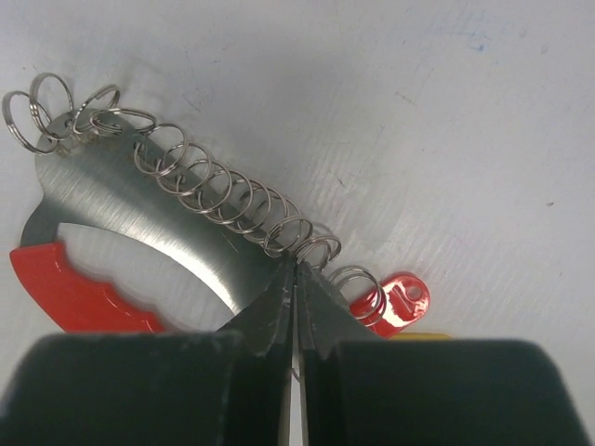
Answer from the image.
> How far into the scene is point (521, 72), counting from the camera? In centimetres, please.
Looks like 15.3 cm.
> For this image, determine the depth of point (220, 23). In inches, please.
Somewhere near 5.4 in.
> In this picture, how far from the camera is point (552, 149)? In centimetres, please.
It's about 16.1 cm away.
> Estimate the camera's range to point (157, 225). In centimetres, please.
15.1 cm.
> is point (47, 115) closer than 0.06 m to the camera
no
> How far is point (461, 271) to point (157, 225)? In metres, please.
roughly 0.138 m
